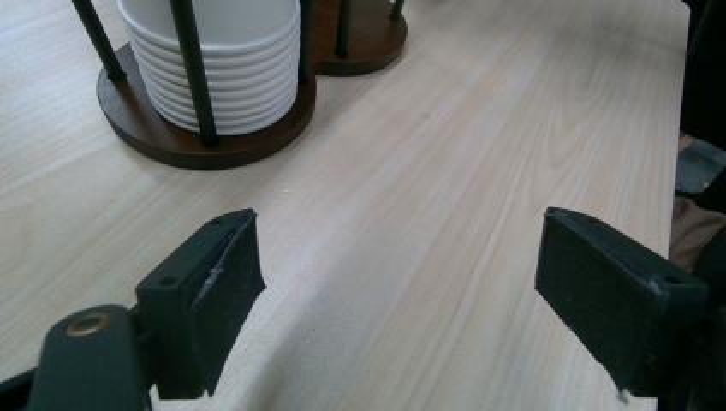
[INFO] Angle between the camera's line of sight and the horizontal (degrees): 54
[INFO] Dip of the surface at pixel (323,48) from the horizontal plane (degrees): 0
